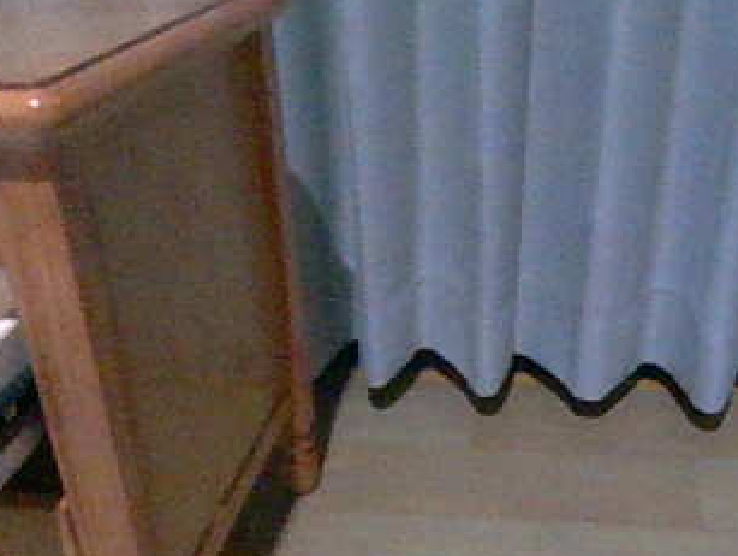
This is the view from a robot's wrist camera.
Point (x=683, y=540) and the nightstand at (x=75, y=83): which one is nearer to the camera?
the nightstand at (x=75, y=83)
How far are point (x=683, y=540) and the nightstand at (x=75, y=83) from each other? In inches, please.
27.6 inches
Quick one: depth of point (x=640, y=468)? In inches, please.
40.2 inches
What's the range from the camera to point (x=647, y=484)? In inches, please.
39.1 inches
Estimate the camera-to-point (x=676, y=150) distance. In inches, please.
38.2 inches
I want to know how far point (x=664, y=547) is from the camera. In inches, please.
35.4 inches
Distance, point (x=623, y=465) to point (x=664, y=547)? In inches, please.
5.6 inches
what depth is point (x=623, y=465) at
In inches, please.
40.5 inches
